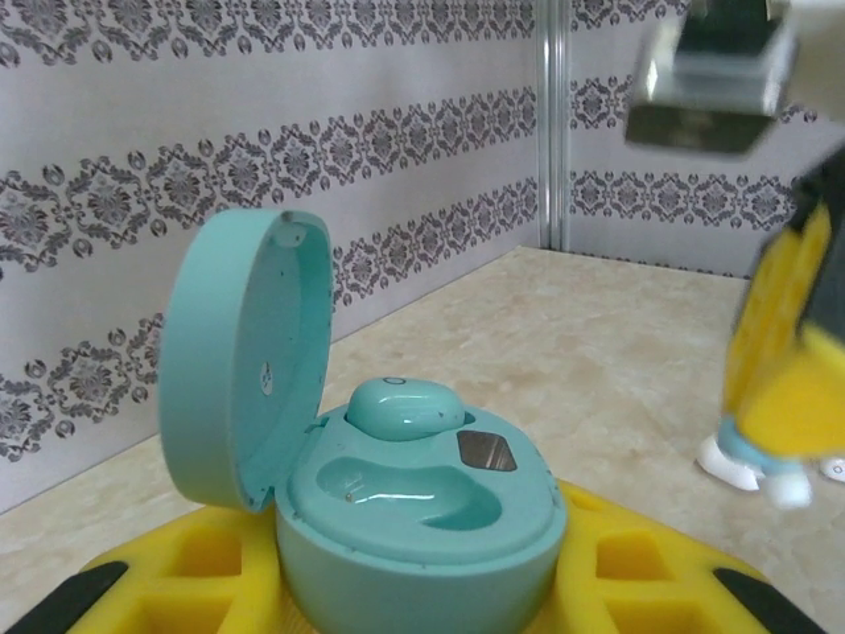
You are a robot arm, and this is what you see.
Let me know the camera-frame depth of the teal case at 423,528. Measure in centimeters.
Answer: 5.8 centimeters.
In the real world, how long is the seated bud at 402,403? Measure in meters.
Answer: 0.020 meters.
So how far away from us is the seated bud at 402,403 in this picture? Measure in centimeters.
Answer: 8.7 centimeters.
